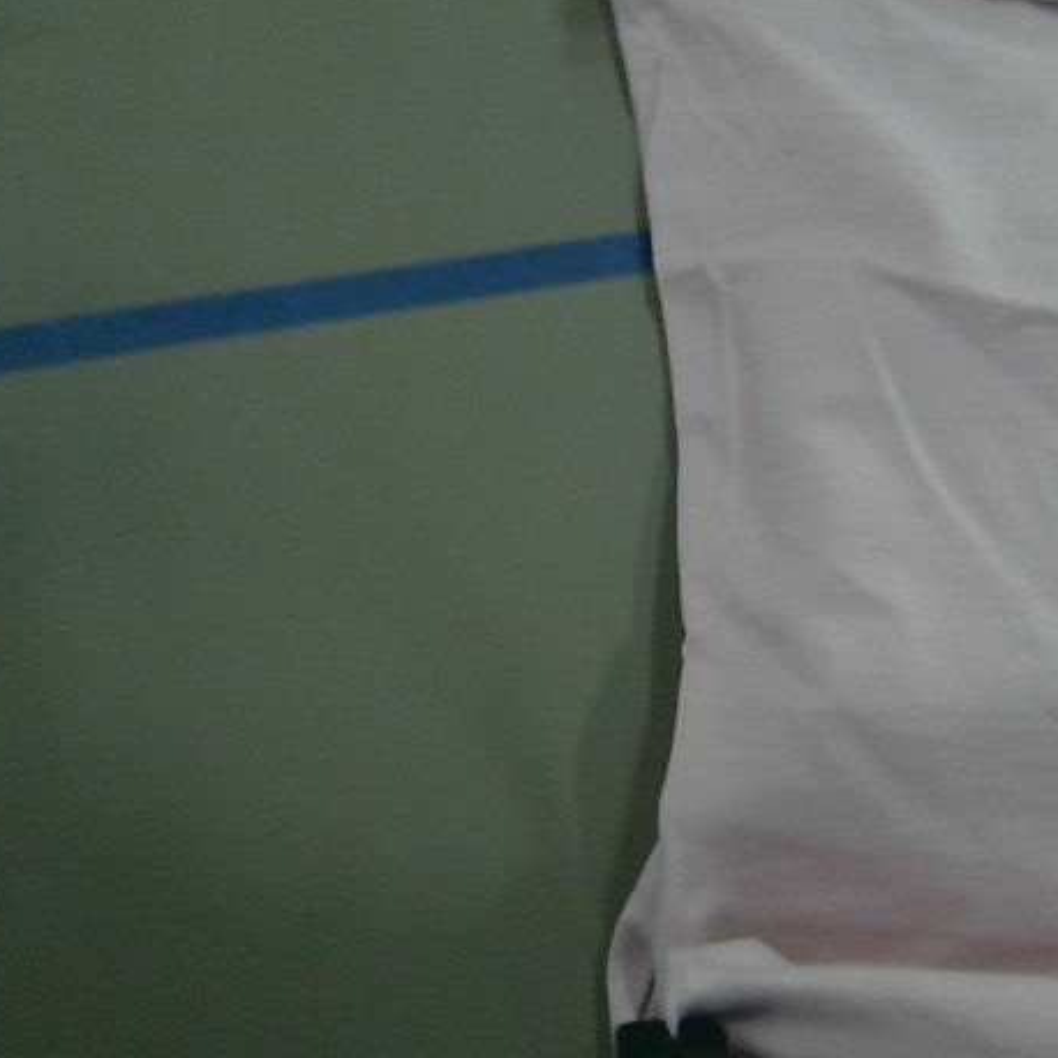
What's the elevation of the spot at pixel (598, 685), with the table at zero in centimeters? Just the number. 0.0
